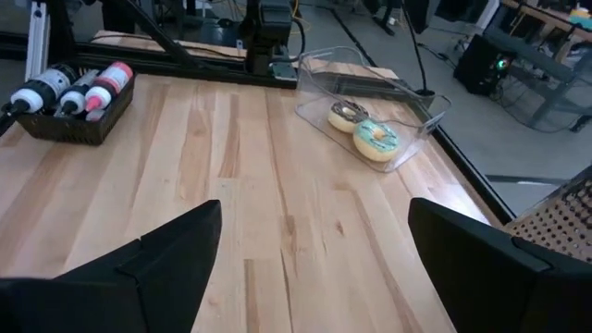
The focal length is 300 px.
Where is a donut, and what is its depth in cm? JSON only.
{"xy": [375, 137], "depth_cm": 52.2}
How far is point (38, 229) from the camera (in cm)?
31.8
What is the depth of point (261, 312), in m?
0.303
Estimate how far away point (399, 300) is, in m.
0.343
